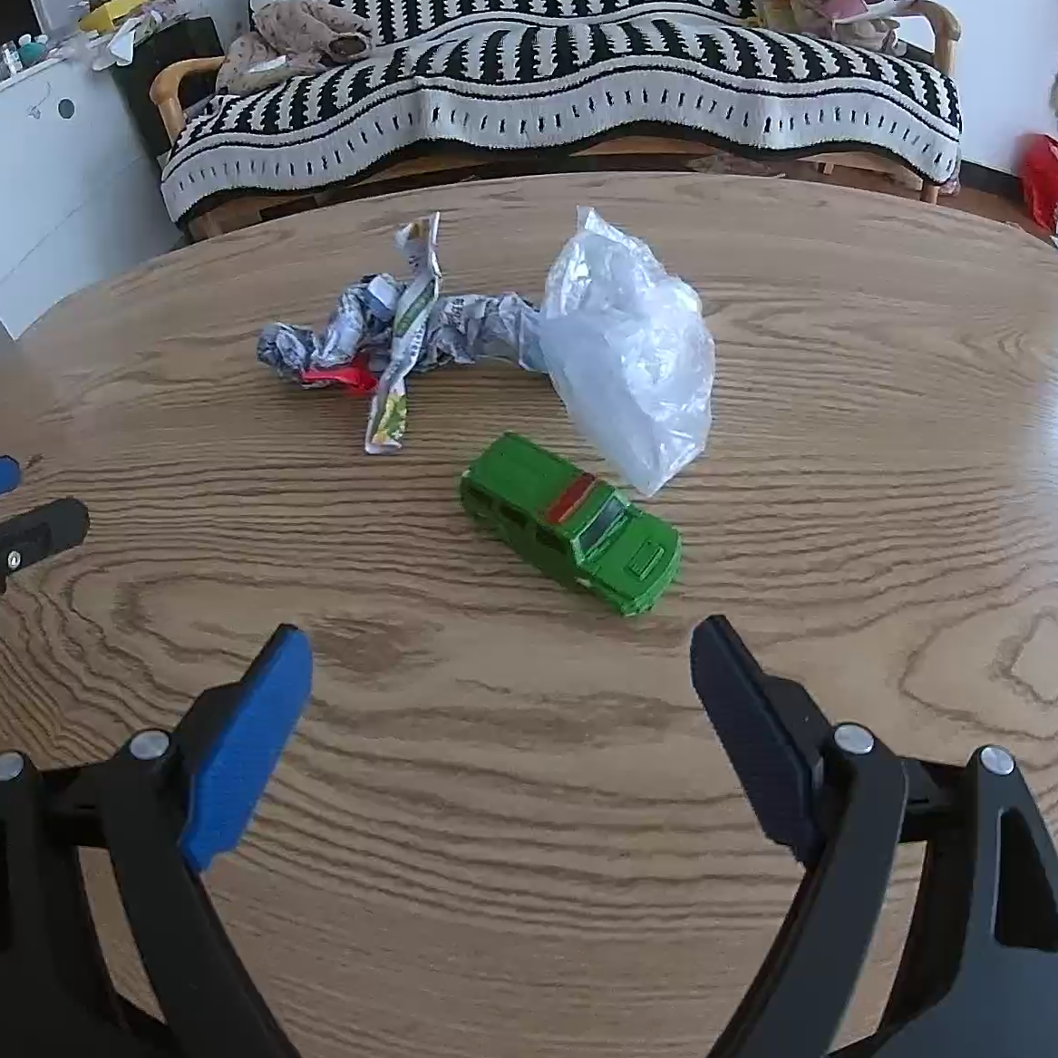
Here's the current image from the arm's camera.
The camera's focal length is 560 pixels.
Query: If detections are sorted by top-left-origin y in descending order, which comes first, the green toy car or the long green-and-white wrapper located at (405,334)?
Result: the green toy car
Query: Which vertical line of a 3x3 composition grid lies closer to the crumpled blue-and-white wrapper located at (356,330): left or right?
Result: left
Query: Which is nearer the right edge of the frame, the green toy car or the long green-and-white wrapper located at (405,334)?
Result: the green toy car
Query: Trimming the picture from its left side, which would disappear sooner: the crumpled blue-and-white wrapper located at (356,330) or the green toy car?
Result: the crumpled blue-and-white wrapper
